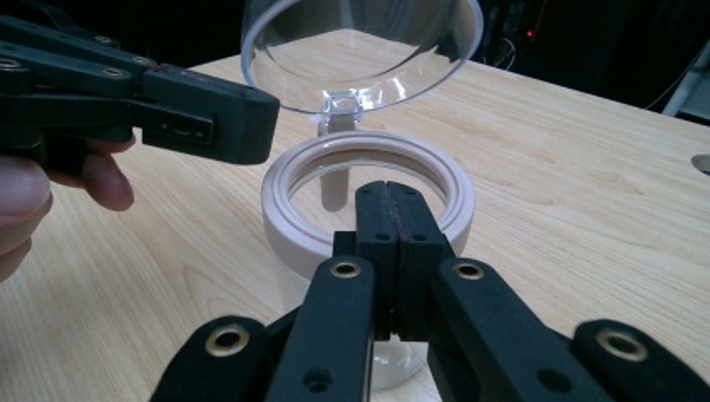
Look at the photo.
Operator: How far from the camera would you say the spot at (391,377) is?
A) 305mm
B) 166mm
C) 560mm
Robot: B
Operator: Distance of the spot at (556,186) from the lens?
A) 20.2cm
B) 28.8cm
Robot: B
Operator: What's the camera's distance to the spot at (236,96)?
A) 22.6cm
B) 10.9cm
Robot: B
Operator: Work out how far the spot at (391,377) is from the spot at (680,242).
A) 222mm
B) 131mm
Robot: A
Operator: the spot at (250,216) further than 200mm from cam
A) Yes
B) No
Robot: A
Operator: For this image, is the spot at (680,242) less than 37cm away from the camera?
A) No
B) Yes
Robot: B
